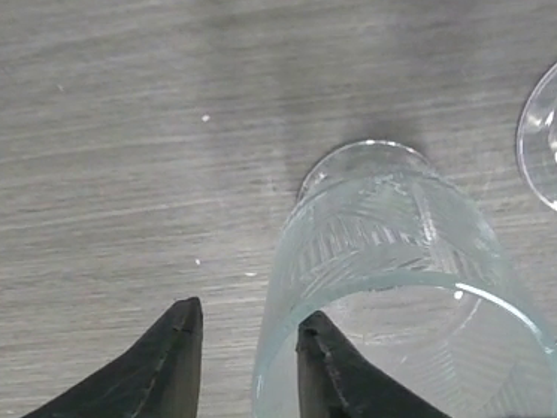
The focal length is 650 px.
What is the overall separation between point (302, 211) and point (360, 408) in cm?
11.7

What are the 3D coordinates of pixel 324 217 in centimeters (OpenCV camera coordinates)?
(1.2, 0.2, 17.5)

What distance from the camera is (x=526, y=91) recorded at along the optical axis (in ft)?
0.739

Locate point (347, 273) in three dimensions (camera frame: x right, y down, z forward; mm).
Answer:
(14, 14, 137)

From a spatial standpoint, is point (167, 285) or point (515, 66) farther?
point (167, 285)

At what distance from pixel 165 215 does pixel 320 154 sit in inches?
2.54

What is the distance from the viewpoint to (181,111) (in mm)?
235

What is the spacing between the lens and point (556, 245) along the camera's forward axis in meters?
0.245

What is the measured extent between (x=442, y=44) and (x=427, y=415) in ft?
0.541

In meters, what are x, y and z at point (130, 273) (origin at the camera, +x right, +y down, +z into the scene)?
(-0.060, 0.027, 0.260)

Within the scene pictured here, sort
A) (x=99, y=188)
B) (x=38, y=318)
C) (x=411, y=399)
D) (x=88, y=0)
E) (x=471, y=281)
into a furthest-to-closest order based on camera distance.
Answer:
(x=38, y=318)
(x=99, y=188)
(x=88, y=0)
(x=471, y=281)
(x=411, y=399)

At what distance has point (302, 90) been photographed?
230 millimetres

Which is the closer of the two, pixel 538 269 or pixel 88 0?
pixel 88 0

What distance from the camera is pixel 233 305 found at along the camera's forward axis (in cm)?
26.3

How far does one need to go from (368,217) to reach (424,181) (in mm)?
41

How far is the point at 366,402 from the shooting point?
0.087 metres

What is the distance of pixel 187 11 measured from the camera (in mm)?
222

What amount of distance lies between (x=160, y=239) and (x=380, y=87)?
101 millimetres

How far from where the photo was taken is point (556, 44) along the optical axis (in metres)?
0.219

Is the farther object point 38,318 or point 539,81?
point 38,318

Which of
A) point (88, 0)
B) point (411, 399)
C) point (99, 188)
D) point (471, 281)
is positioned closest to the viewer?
point (411, 399)

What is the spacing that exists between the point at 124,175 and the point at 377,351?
12.2 centimetres

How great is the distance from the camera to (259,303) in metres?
0.261
